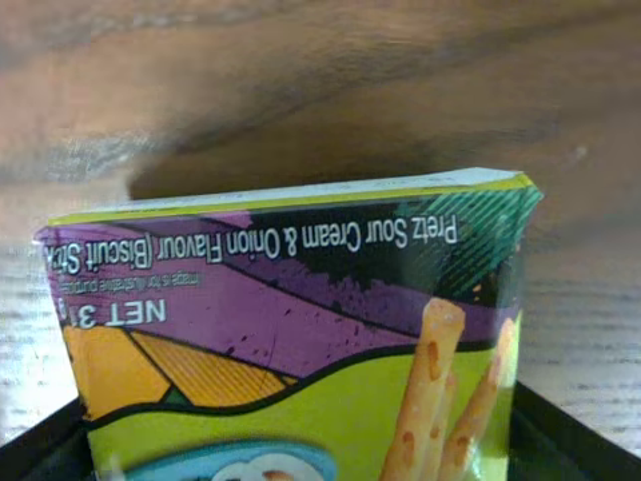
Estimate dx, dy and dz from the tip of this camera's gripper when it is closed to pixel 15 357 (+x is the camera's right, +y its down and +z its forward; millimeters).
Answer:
(-68, -6, 5)

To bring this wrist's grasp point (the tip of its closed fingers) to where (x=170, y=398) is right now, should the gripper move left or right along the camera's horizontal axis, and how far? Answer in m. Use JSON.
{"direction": "left", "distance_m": 0.019}

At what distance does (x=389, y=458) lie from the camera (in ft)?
0.228

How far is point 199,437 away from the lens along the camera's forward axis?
6.7 centimetres

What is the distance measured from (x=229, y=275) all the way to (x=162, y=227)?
1.2 centimetres

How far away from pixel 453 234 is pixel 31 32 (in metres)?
0.092

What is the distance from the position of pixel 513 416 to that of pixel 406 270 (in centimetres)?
3.5

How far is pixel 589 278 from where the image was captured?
100 mm

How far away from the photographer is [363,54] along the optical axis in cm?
8.9

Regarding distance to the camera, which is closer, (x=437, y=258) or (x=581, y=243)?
(x=437, y=258)

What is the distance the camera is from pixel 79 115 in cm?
8.9

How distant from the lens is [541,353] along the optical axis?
10.4 centimetres

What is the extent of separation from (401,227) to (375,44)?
0.148 feet

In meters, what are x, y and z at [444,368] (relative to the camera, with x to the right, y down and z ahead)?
(0.019, 0.020, 0.068)

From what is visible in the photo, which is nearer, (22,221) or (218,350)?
(218,350)

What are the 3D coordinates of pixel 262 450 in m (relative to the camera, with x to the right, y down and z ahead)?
(-0.009, 0.033, 0.068)

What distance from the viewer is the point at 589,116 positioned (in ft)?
0.304

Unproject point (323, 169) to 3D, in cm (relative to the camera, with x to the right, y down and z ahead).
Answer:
(0.1, -1.5, 9.3)

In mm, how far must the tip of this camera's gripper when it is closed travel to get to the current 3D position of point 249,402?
31

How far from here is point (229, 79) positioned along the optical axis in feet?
0.291

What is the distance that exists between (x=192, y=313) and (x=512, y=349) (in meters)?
0.051

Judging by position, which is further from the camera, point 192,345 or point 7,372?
point 7,372

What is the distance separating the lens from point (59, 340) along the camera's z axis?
9.9 centimetres

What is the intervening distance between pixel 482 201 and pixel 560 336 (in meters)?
0.057
